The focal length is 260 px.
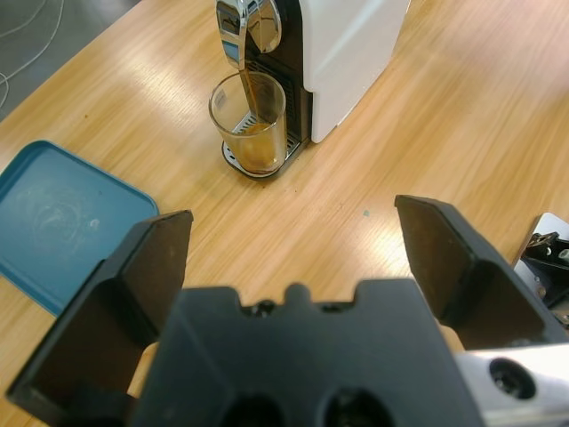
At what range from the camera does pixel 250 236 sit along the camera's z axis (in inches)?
12.80

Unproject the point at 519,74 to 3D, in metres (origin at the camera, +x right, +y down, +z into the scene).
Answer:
(0.334, -0.228, 0.374)

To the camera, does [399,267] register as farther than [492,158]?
No

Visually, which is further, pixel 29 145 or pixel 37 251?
pixel 29 145

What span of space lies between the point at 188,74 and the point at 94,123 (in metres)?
0.152

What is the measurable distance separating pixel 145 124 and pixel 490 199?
1.540 ft

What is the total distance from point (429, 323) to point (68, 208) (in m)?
0.433

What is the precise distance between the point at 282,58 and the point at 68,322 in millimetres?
243

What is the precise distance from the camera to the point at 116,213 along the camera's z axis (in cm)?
33.7

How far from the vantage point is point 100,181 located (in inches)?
13.77

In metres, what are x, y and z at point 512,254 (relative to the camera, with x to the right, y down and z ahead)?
(0.260, 0.028, 0.306)

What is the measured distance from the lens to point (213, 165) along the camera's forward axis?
1.158 feet

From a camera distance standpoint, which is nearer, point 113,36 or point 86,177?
point 86,177

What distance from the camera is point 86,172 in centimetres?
35.4

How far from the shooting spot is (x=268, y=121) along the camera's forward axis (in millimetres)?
331

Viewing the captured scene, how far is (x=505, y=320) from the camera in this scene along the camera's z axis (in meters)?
0.065

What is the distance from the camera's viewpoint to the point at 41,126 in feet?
1.246
